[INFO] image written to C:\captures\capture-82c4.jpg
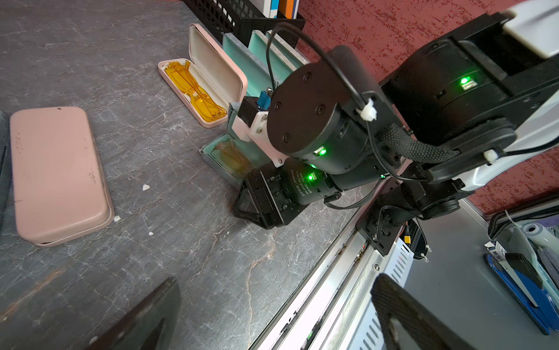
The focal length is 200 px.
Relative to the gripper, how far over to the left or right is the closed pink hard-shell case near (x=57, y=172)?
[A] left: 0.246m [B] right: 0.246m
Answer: [A] left: 0.246m
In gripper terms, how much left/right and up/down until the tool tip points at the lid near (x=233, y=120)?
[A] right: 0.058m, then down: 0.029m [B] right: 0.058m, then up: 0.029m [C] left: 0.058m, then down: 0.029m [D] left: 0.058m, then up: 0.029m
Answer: [D] left: 0.058m, then up: 0.029m
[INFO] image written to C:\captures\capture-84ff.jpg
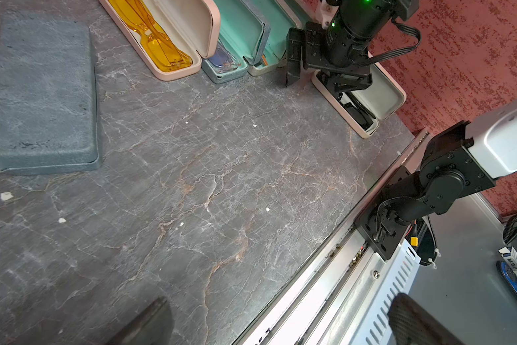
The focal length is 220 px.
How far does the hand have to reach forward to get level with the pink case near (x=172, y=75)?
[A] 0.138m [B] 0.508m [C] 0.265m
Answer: [C] 0.265m
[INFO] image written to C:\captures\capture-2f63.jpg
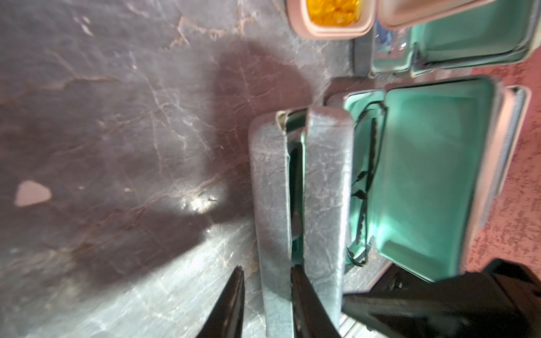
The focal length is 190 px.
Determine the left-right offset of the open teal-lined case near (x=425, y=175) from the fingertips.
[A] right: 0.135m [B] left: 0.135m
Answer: [A] right: 0.135m
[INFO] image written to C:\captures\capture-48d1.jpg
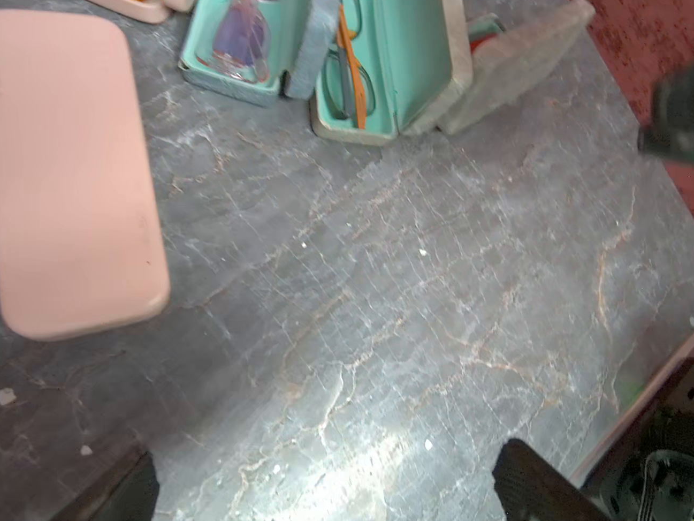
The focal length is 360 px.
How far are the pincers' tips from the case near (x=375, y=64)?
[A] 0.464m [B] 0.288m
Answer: [B] 0.288m
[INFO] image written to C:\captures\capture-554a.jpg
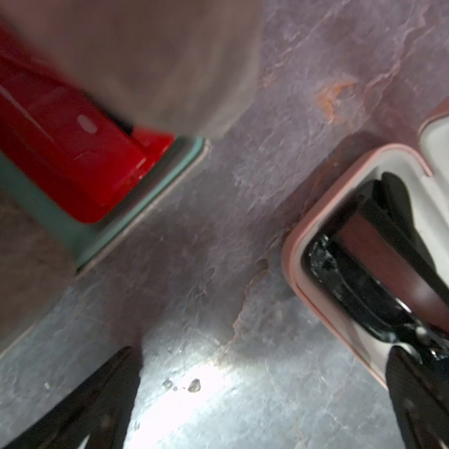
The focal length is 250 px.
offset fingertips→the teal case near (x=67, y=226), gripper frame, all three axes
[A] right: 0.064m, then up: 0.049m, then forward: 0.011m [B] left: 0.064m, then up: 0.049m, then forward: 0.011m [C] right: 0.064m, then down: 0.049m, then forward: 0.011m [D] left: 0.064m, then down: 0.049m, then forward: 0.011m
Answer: [B] left: 0.064m, then up: 0.049m, then forward: 0.011m
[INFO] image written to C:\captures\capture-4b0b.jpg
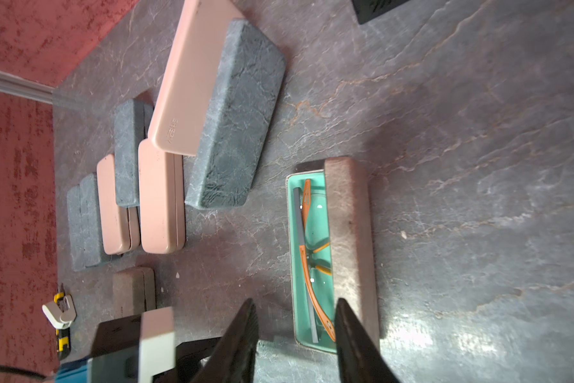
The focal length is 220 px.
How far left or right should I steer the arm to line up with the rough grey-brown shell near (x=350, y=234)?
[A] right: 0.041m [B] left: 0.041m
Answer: [A] right: 0.041m
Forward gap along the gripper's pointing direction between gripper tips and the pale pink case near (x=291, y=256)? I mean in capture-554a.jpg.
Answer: 0.014m
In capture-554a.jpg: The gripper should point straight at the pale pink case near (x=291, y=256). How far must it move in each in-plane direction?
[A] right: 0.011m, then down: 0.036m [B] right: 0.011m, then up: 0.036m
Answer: [B] right: 0.011m, then up: 0.036m
